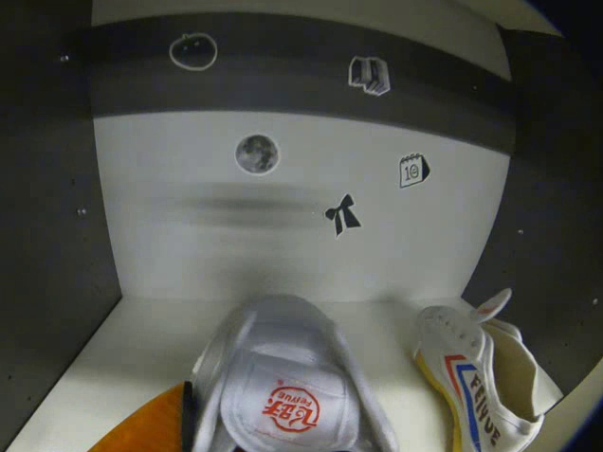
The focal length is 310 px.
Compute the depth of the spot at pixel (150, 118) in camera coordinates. 23.8 centimetres.
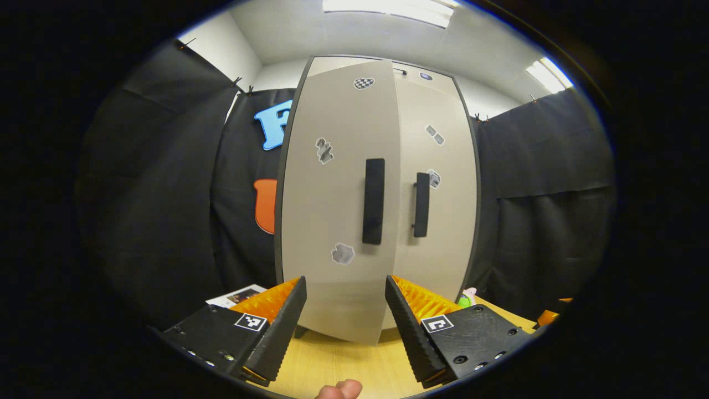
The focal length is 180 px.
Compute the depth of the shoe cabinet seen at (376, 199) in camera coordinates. 29.6 centimetres.
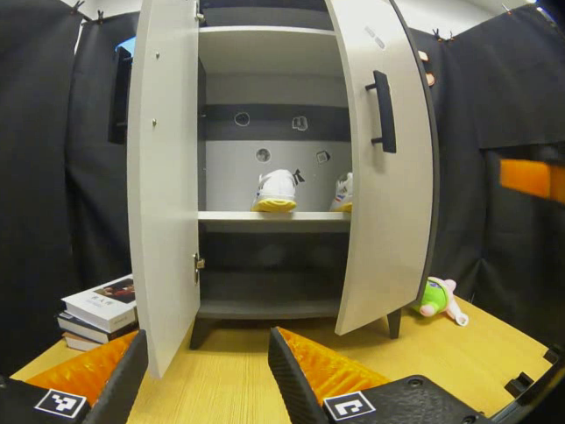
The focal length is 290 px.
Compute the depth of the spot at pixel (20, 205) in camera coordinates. 56.6 centimetres.
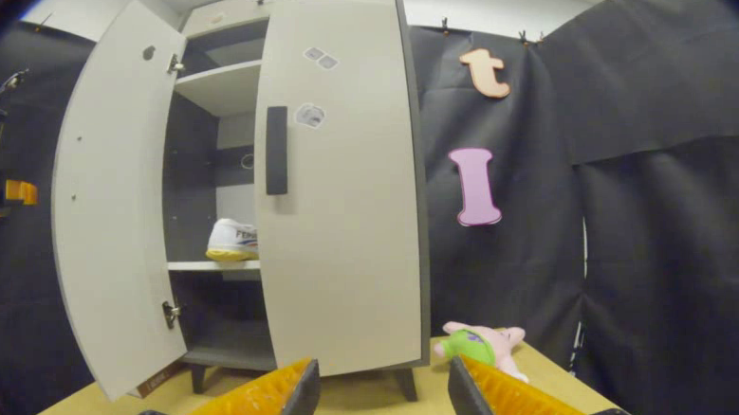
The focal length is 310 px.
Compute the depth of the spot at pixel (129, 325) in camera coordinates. 33.9 centimetres.
